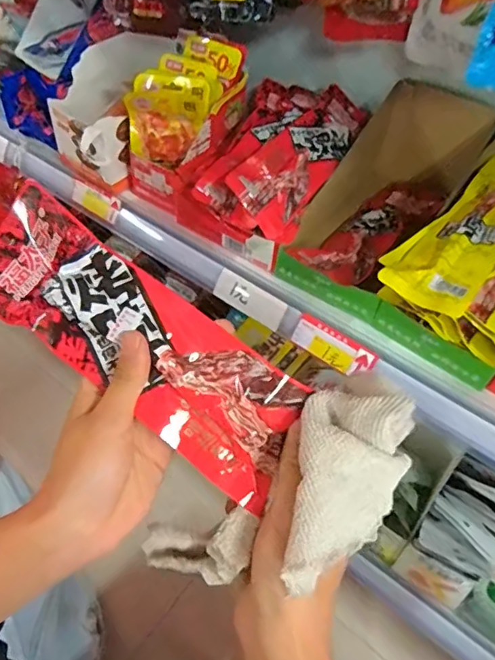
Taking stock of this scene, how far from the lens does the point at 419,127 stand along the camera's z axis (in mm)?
659

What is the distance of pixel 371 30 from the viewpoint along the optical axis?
56.3 centimetres

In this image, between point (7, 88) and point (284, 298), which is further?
point (7, 88)

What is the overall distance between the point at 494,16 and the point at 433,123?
25.1cm

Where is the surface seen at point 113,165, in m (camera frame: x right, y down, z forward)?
(-0.169, -0.205, 0.631)

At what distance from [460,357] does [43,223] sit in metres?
0.402

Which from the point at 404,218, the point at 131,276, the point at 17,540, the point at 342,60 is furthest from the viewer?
the point at 342,60

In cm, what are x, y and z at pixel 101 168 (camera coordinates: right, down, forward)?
(-18.6, -20.3, 63.7)

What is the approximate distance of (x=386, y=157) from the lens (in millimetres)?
690

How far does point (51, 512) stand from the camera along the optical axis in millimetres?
252

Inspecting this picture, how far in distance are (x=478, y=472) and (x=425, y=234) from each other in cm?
32.9

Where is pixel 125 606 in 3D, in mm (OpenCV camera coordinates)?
(-207, 460, 861)

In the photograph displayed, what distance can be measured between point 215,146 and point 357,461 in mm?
486

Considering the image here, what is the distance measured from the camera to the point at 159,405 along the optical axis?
29.0 cm

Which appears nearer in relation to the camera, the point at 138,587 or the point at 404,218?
the point at 404,218

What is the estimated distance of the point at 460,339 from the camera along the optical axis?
497mm

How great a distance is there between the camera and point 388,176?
0.702 metres

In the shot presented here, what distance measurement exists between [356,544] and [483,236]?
358 millimetres

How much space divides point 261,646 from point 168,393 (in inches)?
5.28

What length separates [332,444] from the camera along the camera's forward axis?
259 millimetres

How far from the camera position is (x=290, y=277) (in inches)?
22.96

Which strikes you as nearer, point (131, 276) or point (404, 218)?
point (131, 276)

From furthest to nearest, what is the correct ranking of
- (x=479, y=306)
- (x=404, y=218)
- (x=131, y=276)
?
(x=404, y=218) > (x=479, y=306) > (x=131, y=276)
